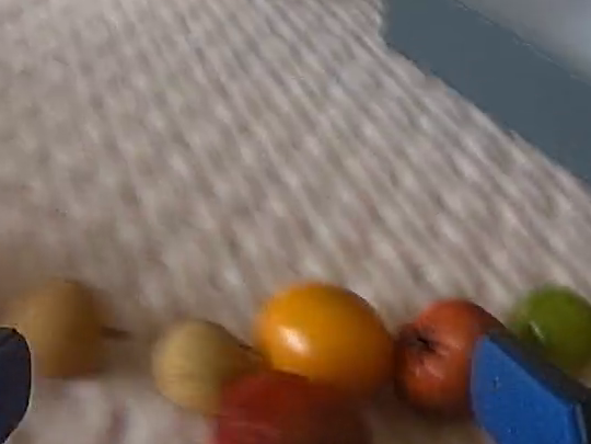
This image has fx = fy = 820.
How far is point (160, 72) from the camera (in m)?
0.342
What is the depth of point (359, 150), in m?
0.303
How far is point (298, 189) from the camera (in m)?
0.281
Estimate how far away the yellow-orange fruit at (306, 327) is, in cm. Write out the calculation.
Actual span ~ 3.6 cm
Edges: (258, 312), (394, 357)
Span in the image = sqrt((394 - 258)**2 + (357 - 312)**2) = 143 px
Depth = focal length * actual span / span in the image = 820 * 3.6 / 143 = 20.6 cm
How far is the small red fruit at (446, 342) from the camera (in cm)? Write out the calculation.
Actual span ~ 3.0 cm
Edges: (417, 410), (465, 299)
Span in the image = sqrt((465 - 417)**2 + (410 - 299)**2) = 121 px
Depth = focal length * actual span / span in the image = 820 * 3.0 / 121 = 20.3 cm
